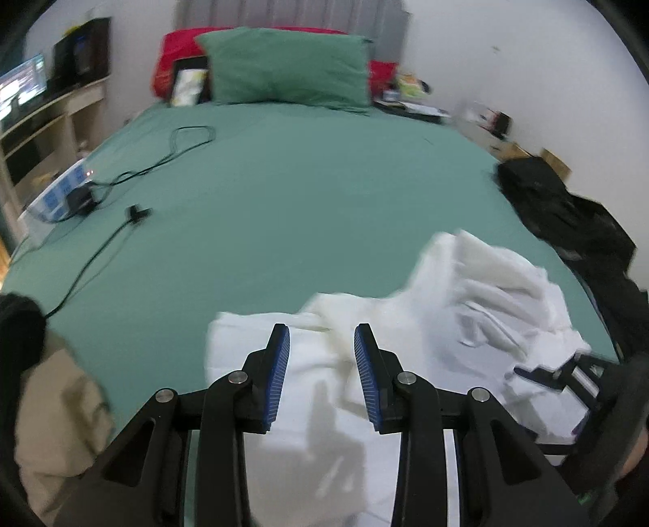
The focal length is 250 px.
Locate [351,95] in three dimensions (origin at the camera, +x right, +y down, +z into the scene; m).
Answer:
(0.116, -0.632, 0.773)

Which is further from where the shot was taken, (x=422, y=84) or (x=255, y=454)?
(x=422, y=84)

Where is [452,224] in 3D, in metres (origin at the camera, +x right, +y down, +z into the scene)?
(0.217, -0.068, 0.367)

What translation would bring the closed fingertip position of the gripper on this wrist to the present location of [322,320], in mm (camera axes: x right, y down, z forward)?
(2, 8, 67)

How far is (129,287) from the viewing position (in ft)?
0.698

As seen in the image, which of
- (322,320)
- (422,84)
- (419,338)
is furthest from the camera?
(422,84)

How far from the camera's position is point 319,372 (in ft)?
0.547

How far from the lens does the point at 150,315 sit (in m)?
0.198

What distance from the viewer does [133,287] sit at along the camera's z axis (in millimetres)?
214

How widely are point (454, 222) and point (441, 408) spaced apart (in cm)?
37.7

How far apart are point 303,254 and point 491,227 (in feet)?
1.181

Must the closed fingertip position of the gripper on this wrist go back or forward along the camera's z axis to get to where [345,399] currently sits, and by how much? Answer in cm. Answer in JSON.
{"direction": "forward", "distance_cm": 2.5}

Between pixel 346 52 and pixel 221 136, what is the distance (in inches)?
23.71

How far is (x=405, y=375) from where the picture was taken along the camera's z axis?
7.6 centimetres

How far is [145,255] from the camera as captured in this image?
0.245 m

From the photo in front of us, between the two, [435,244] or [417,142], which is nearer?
[435,244]

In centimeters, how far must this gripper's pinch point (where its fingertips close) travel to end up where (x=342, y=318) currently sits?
7.0

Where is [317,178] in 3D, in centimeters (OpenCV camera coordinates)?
(-0.5, -14.5, 39.9)

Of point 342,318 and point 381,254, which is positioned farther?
point 381,254

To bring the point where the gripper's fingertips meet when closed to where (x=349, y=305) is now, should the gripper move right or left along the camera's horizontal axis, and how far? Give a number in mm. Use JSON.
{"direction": "right", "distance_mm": 25}

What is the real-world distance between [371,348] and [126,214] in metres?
0.381

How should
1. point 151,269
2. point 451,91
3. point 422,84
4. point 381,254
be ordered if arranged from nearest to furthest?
point 151,269 < point 381,254 < point 422,84 < point 451,91

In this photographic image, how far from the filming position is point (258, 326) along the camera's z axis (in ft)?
0.639

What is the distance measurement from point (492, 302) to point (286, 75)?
921 mm

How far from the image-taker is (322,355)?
174 mm

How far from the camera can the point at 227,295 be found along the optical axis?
22.9 cm

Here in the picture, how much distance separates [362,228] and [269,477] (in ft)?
0.958
